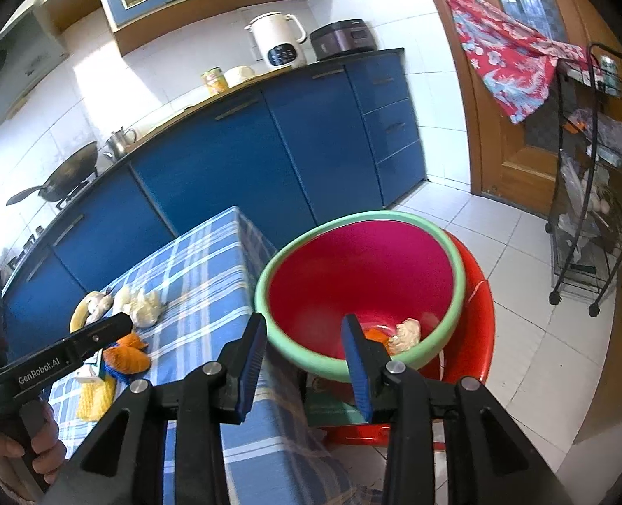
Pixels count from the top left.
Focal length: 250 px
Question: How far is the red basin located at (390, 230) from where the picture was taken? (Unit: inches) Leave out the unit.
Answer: 14.1

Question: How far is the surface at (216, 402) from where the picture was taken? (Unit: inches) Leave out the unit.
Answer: 2.5

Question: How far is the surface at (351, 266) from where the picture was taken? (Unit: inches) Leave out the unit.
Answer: 16.3

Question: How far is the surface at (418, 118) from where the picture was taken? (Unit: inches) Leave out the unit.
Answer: 43.5

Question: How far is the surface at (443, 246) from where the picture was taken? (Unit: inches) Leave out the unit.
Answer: 10.9

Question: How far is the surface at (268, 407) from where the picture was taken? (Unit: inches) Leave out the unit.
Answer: 6.8

